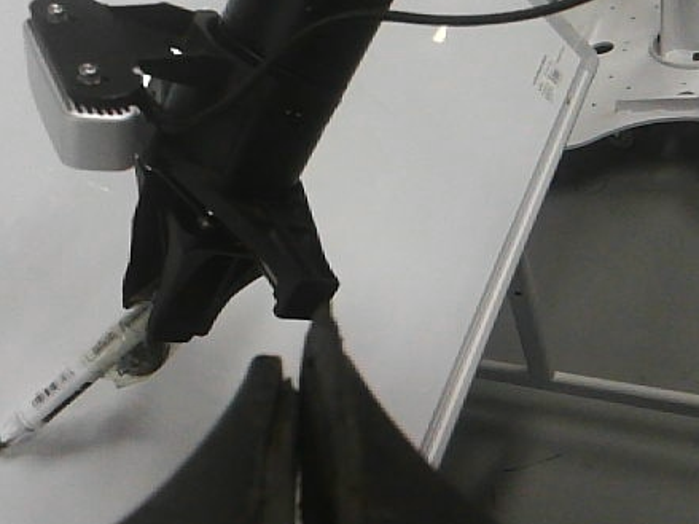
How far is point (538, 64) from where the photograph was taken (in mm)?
674

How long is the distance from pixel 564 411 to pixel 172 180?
114.0cm

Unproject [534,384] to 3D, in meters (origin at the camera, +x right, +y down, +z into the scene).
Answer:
(0.298, 0.198, 1.299)

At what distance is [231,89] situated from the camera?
0.280 metres

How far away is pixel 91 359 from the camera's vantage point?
35.3cm

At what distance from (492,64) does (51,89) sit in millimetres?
460

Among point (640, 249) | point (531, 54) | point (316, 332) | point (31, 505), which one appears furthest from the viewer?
point (640, 249)

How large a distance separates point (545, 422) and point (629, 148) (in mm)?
694

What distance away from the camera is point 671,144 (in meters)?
1.677

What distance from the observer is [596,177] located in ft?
5.514

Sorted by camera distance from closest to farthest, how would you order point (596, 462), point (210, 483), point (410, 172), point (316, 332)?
point (210, 483)
point (316, 332)
point (410, 172)
point (596, 462)

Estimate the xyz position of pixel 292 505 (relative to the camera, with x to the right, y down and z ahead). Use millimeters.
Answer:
(-7, 28, 91)

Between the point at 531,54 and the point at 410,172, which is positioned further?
the point at 531,54

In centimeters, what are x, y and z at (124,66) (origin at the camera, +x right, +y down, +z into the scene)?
(-7.5, -6.5, 25.5)

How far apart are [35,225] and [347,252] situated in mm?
193

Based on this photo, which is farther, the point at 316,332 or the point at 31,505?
the point at 31,505

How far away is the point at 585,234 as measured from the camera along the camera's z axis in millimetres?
1572

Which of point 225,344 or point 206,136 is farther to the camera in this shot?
point 225,344

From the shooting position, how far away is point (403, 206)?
54.2 cm

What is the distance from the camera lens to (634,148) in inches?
67.01

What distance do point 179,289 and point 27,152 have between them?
0.480 feet

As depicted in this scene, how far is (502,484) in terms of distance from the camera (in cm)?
126.5

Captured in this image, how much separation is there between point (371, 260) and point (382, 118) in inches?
4.30
